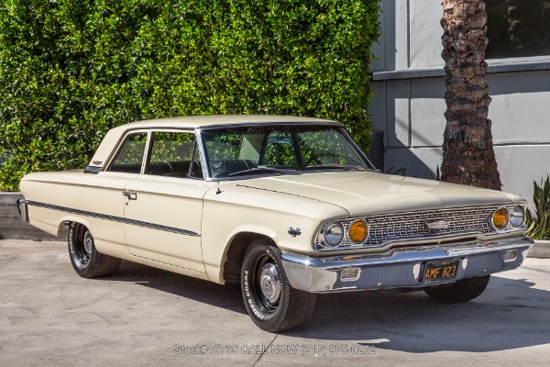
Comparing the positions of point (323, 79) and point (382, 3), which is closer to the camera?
point (323, 79)

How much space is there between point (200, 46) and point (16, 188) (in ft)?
9.99

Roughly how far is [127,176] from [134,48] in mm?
3876

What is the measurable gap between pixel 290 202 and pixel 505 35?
267 inches

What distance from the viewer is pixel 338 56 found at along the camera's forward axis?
35.1 ft

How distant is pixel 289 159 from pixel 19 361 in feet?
8.95

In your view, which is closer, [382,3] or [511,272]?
[511,272]

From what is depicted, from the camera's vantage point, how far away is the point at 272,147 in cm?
775

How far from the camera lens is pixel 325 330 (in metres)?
6.76

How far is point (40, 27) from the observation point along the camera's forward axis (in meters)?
12.2

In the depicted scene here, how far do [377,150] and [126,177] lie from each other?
5.44m

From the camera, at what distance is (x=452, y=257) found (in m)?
6.49

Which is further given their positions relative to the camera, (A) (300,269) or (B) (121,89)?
(B) (121,89)

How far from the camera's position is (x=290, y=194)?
260 inches

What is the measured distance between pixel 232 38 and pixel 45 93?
2.63 m

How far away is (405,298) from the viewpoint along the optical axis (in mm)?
7859

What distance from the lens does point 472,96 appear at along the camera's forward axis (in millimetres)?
9992

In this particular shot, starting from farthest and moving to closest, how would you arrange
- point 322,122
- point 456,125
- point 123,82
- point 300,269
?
point 123,82 > point 456,125 > point 322,122 > point 300,269

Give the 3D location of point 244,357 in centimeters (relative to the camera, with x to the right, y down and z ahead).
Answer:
(-19, 110, 610)

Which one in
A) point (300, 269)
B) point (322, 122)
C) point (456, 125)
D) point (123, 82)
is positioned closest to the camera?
point (300, 269)

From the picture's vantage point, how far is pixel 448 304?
7.62 meters

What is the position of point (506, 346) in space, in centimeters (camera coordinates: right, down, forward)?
(151, 106, 629)

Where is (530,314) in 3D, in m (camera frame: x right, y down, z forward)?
(1.93, 0.99, 7.27)
